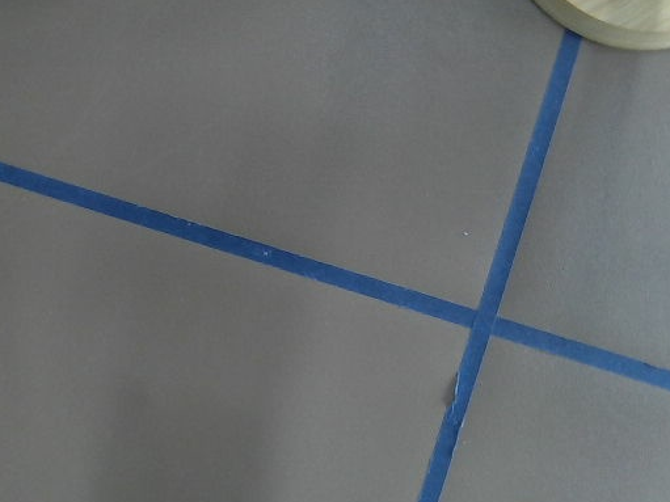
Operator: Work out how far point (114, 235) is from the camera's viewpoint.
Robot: 0.315 metres
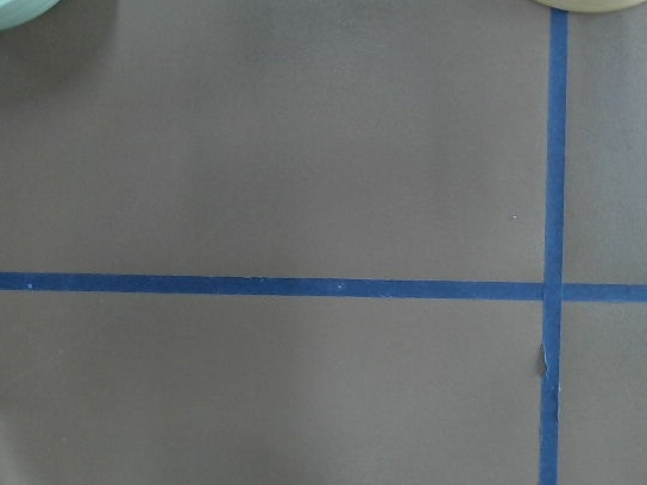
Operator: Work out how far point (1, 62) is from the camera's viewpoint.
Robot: 0.312 metres
